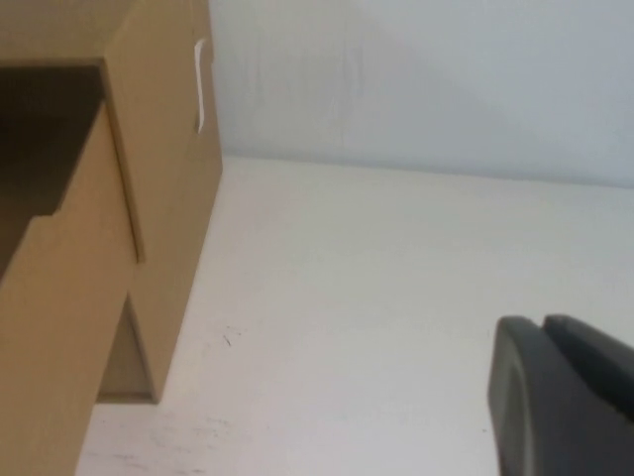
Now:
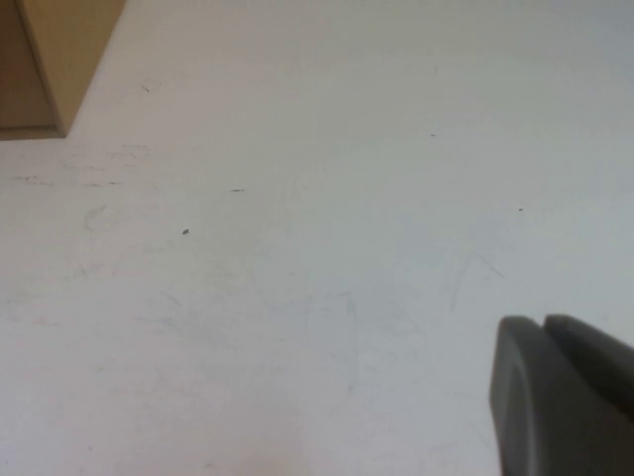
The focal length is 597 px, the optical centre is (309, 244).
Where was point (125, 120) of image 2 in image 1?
[209, 384]
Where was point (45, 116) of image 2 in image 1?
[141, 385]
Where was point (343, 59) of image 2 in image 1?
[404, 314]
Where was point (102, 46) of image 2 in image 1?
[190, 283]
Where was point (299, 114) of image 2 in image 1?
[363, 388]
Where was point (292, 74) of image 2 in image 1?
[357, 331]
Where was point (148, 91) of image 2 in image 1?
[229, 345]
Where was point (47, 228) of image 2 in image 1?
out of view
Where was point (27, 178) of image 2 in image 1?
[125, 458]
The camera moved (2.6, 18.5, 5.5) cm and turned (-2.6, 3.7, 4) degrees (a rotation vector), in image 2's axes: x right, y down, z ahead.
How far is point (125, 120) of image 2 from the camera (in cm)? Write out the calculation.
In image 1: (209, 384)
Lens distortion: small
Without the rotation = (209, 384) rotated by (2.6, -3.7, -4) degrees = (179, 365)
Disparity in y = 365 - 120 = 245 px
Pixels from centre = 365 - 244 = 121 px
Depth = (focal length · move down - pixels from centre · move ahead) / disparity = (597 · 18.5 - 121 · 5.5) / 245 = (11044.5 - 665.5) / 245 = 10379 / 245 = 42.4 cm
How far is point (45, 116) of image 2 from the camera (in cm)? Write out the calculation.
In image 1: (141, 385)
Lens distortion: small
Without the rotation = (141, 385) rotated by (2.6, -3.7, -4) degrees = (110, 372)
Disparity in y = 372 - 116 = 256 px
Pixels from centre = 372 - 244 = 128 px
Depth = (focal length · move down - pixels from centre · move ahead) / disparity = (597 · 18.5 - 128 · 5.5) / 256 = (11044.5 - 704) / 256 = 10340.5 / 256 = 40.4 cm
